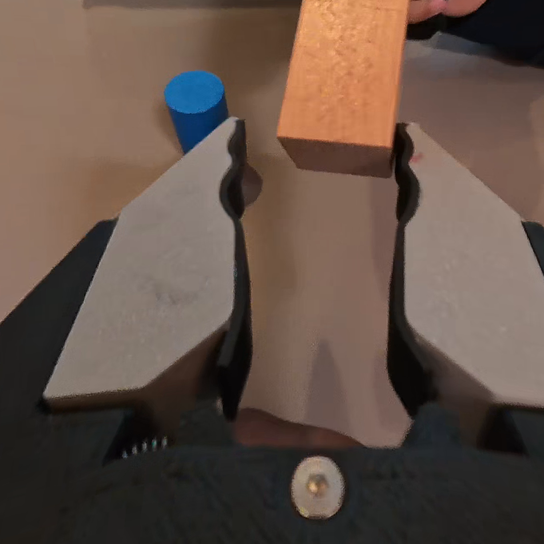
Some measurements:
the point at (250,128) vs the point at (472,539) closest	The point at (472,539).
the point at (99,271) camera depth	3.4 inches.
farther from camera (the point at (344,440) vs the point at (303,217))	The point at (303,217).
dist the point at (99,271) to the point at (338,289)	6.9 inches.
